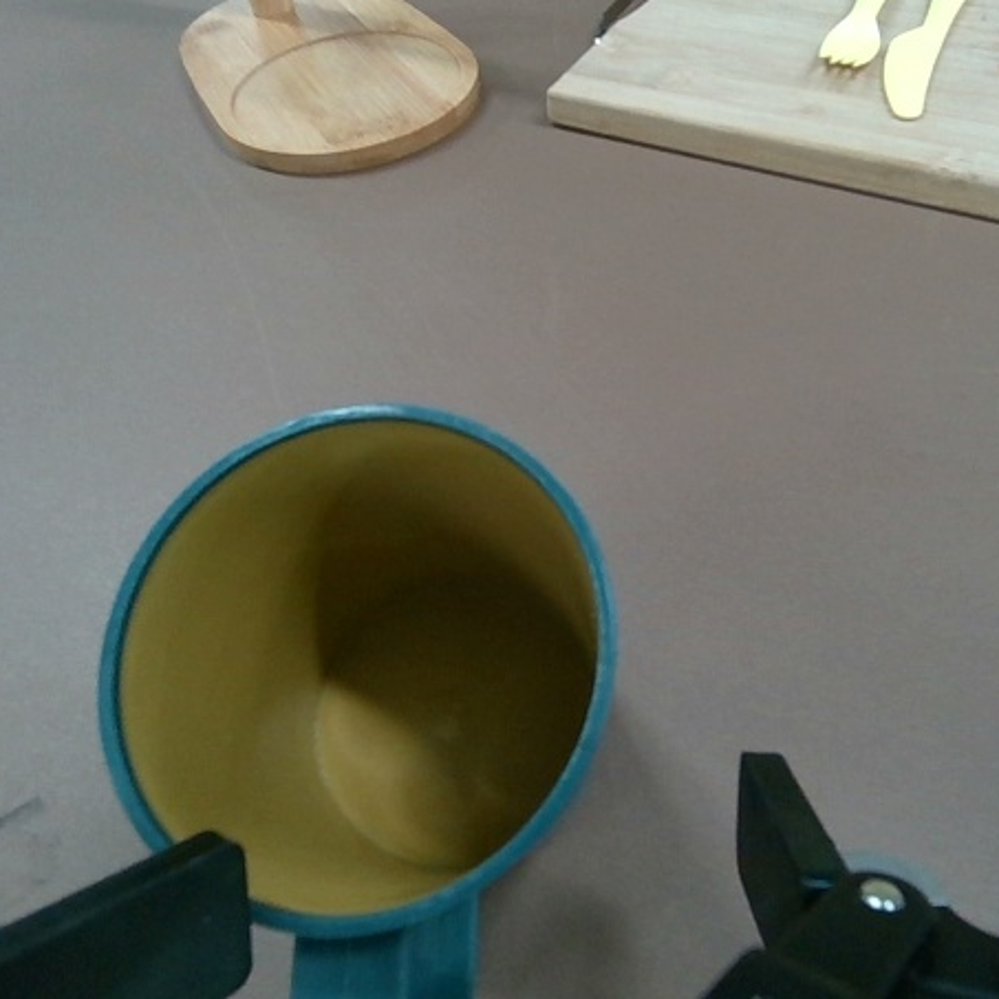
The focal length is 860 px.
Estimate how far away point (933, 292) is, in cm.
32.3
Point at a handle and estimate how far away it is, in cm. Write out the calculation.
Position in the image: (426, 960)
Endpoints: (296, 947), (477, 947)
Apparent size = 477 - 296 = 181 px
Physical size ≈ 3.1 cm
Depth = focal length × physical size / apparent size = 860 × 3.1 / 181 = 14.7 cm
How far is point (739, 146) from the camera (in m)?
0.38
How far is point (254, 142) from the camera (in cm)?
41.2
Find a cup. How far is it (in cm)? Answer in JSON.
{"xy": [356, 669], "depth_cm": 23.5}
